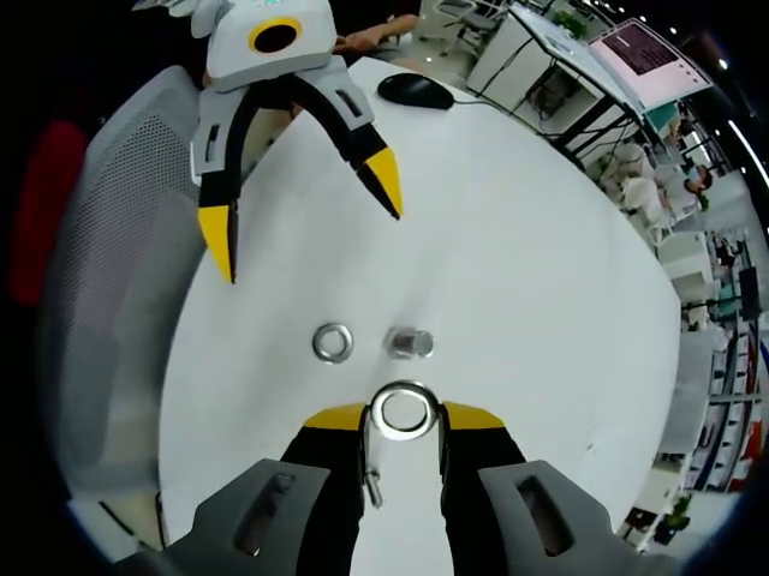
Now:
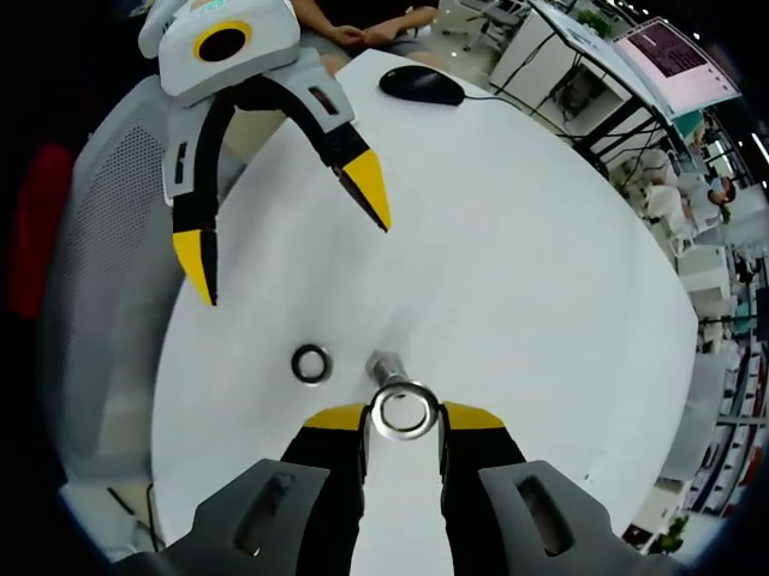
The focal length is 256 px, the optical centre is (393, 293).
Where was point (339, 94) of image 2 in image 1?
[361, 97]
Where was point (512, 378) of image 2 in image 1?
[513, 351]
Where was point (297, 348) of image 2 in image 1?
[317, 328]
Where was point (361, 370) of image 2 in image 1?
[378, 348]
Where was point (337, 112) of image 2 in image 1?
[360, 113]
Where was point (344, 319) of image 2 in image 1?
[359, 300]
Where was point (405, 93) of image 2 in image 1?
[401, 98]
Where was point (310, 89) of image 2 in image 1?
[337, 91]
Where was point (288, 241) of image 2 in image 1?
[303, 231]
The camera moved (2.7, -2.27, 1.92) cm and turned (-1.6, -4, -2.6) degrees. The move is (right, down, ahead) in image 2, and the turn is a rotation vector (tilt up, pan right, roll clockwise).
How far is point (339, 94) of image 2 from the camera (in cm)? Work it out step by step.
Match in image 1: (361, 97)
Lens distortion: too large to triangulate
Estimated depth ≈ 11.1 cm
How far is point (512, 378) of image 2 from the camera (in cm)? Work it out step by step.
Match in image 1: (513, 351)
Lens distortion: too large to triangulate
Estimated depth ≈ 22.6 cm
